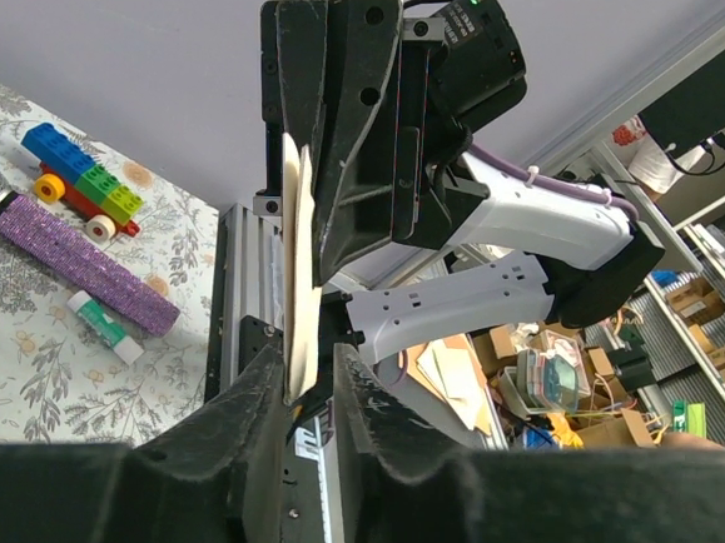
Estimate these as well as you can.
1. depth from camera for the purple glitter microphone at pixel 54,238
Give it in inches.
The camera is 18.3 inches from the purple glitter microphone at pixel 54,238.
2. depth from camera for the surface at 594,309
Give it in inches.
The camera is 21.0 inches from the surface at 594,309.
3. depth from camera for the toy brick car at pixel 78,182
Give it in inches.
The camera is 20.9 inches from the toy brick car at pixel 78,182.
4. depth from camera for the surface at 716,188
Give it in inches.
The camera is 154.3 inches from the surface at 716,188.
